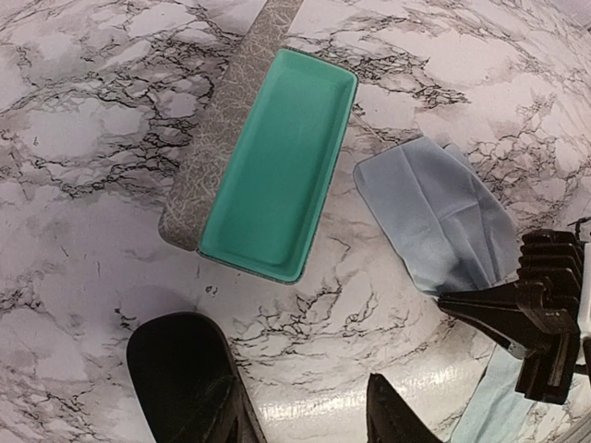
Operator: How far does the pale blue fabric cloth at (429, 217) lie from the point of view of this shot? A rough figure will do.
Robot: 9 in
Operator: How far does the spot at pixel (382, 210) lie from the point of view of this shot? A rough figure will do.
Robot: 8 in
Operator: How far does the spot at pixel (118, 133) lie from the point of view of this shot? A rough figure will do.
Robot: 7 in
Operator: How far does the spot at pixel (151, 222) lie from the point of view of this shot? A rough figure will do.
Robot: 7 in
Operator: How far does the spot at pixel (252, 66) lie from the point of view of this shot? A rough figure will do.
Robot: 5 in
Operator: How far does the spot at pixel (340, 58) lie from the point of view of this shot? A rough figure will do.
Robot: 9 in
